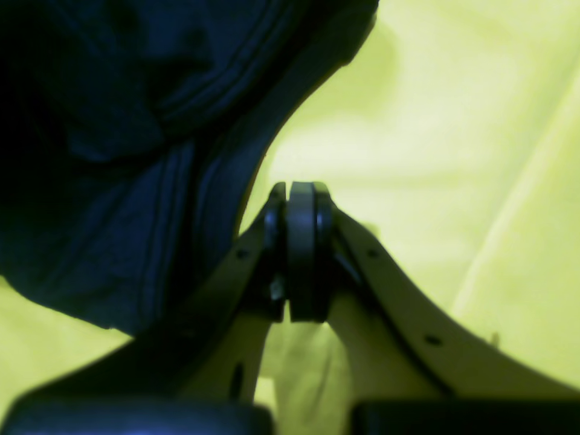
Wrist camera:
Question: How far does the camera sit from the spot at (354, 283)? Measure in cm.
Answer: ~8.0 centimeters

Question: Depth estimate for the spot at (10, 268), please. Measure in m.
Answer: ~0.155 meters

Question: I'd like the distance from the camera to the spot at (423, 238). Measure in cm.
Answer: ~17.6 centimeters

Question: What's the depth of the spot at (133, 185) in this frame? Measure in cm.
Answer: ~15.7 centimeters

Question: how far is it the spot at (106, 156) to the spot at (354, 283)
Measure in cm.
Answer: ~13.0 centimeters

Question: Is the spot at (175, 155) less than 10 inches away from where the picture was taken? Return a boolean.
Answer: true

